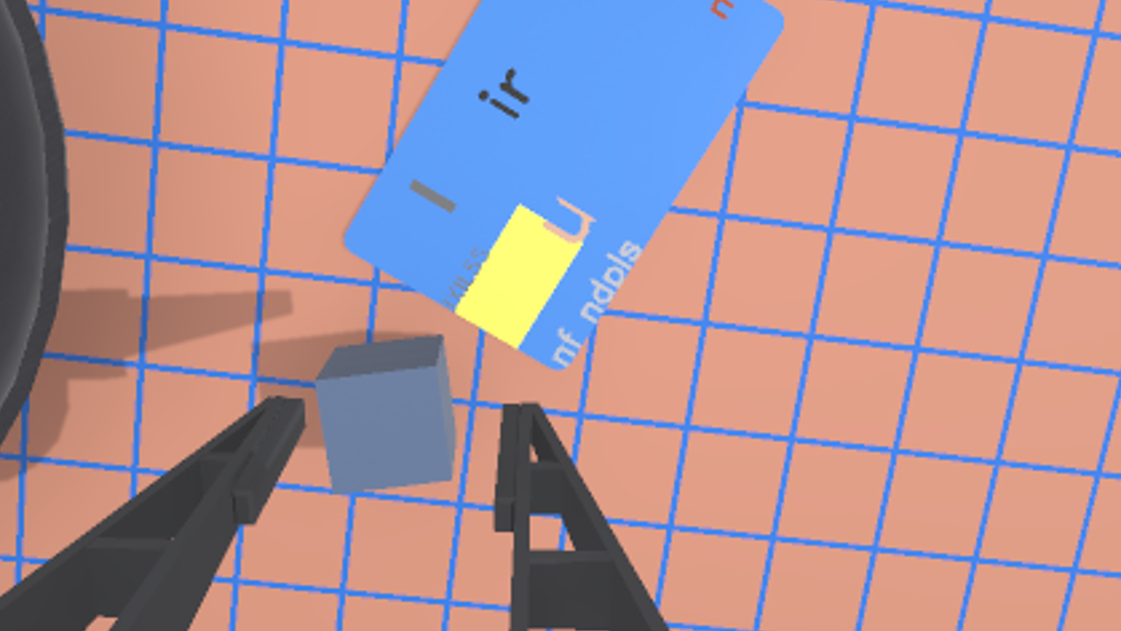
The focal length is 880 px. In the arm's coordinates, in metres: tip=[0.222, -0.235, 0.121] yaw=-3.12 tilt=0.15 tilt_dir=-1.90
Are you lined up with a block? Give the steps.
Block: pixel (386, 415)
Spot straight below the gripper: (432, 312)
Gap right in the image ≈ -0.007 m
Gap up in the image ≈ -0.014 m
Image right, in the arm's axes = (cos(yaw), sin(yaw)) = (cos(-3.12), sin(-3.12)) = (-1.000, -0.022)
Image up, in the arm's axes = (-sin(yaw), cos(yaw)) = (0.022, -1.000)
Move = gap right × image right + gap up × image up = -0.007 × (-1.000, -0.022) + (-0.014) × (0.022, -1.000) = (0.007, 0.014) m
Goal = tip + move = (0.222, -0.235) + (0.007, 0.014) = (0.229, -0.221) m
Length of the move = √(0.007² + 0.014²) = 0.016 m
Lined up (within 0.02 m)? 0.016 < 0.02, so yes
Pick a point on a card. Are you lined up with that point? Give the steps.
Card: pixel (563, 124)
Spot straight below the gripper: (432, 312)
Gap right in the image ≈ 0.026 m
Gap up in the image ≈ 0.039 m
Image right, in the arm's axes = (cos(yaw), sin(yaw)) = (cos(-3.12), sin(-3.12)) = (-1.000, -0.022)
Image up, in the arm's axes = (-sin(yaw), cos(yaw)) = (0.022, -1.000)
Move = gap right × image right + gap up × image up = 0.026 × (-1.000, -0.022) + 0.039 × (0.022, -1.000) = (-0.025, -0.040) m
Goal = tip + move = (0.222, -0.235) + (-0.025, -0.040) = (0.197, -0.275) m
Length of the move = √((-0.025)² + (-0.040)²) = 0.047 m
Lined up (within 0.02 m)? 0.047 ≥ 0.02, so no
